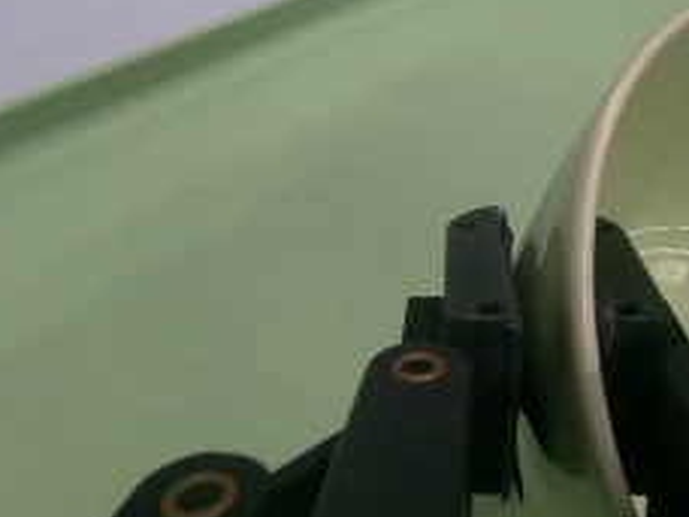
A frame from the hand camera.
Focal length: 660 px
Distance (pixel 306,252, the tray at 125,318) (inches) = 2
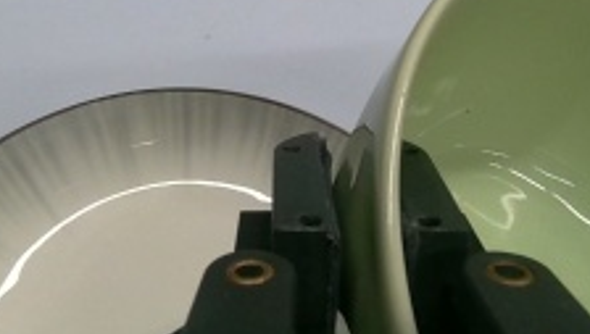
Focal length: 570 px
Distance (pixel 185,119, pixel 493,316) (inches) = 6
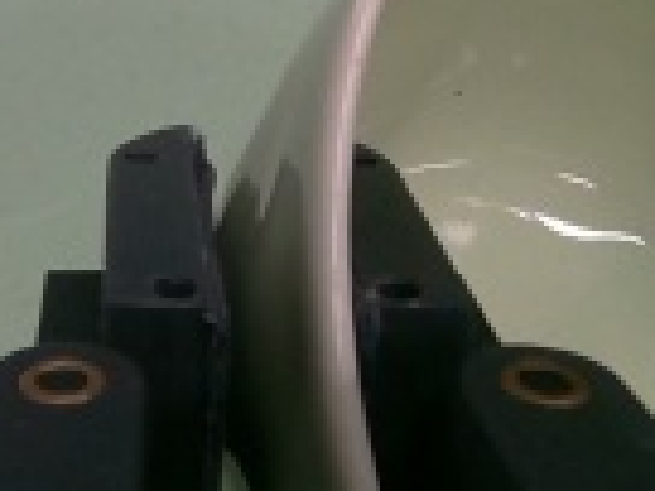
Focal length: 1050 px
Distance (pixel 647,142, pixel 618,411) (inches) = 4
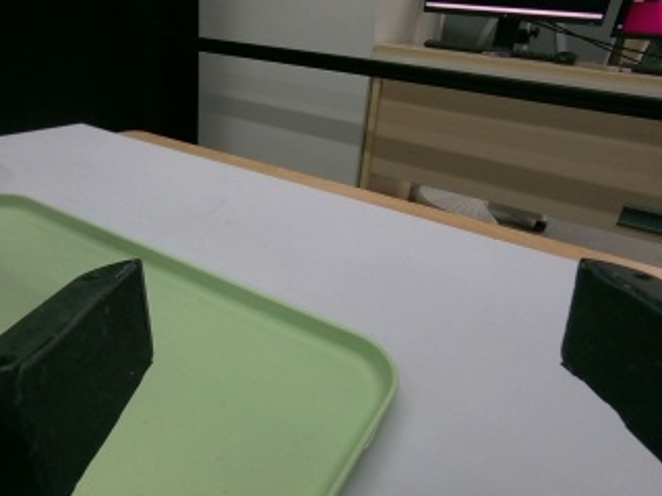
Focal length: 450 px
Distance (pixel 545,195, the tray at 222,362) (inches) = 51
